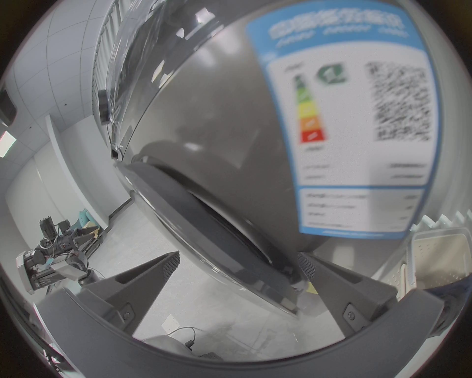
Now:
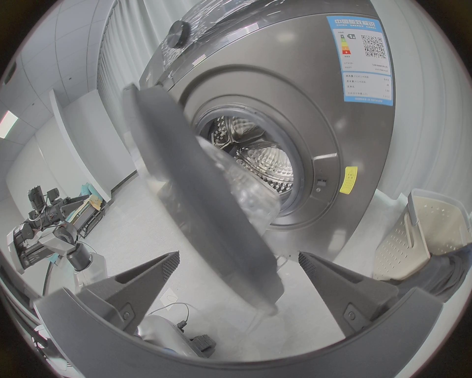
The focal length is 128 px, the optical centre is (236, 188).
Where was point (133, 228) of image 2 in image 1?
[130, 260]
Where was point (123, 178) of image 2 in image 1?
[120, 204]
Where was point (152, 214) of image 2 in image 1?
[147, 247]
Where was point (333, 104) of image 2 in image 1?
[278, 233]
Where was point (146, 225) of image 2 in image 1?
[141, 258]
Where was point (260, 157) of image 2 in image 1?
hidden
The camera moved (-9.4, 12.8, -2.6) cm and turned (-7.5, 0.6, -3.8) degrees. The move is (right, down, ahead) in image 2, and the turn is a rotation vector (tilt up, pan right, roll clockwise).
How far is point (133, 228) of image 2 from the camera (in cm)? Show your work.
In image 1: (130, 260)
Lens distortion: too large to triangulate
Estimated depth ~ 109.0 cm
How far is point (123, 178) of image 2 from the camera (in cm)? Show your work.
In image 1: (120, 204)
Lens distortion: too large to triangulate
Estimated depth ~ 256.4 cm
